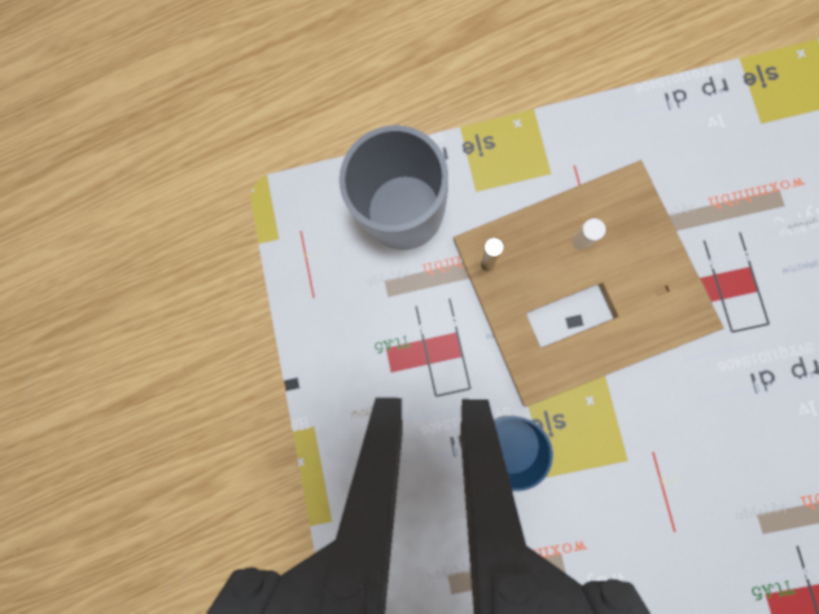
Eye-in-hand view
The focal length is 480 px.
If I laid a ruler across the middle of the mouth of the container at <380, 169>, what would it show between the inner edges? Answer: 57 millimeters
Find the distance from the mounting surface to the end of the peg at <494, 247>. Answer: 52 millimeters
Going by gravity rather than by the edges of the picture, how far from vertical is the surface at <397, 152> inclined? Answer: 3°
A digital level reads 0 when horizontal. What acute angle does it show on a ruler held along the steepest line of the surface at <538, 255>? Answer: 0°
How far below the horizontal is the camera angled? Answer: 82°
